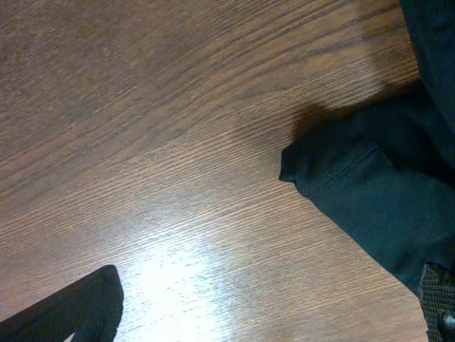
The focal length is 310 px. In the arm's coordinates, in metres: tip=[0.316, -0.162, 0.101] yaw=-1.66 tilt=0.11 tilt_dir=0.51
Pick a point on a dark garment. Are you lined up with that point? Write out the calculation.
Dark garment: pixel (439, 175)
Where the gripper would land: (280, 179)
Gap right in the image ≈ 0.088 m
Gap up in the image ≈ 0.004 m
Image right, in the arm's axes = (cos(yaw), sin(yaw)) = (cos(-1.66), sin(-1.66)) = (-0.089, -0.996)
Image up, in the arm's axes = (-sin(yaw), cos(yaw)) = (0.996, -0.089)
Move = gap right × image right + gap up × image up = 0.088 × (-0.089, -0.996) + 0.004 × (0.996, -0.089) = (-0.004, -0.088) m
Target = tip + move = (0.316, -0.162) + (-0.004, -0.088) = (0.312, -0.250) m
Distance to move = √((-0.004)² + (-0.088)²) = 0.088 m
Lined up (within 0.02 m)? 0.088 ≥ 0.02, so no
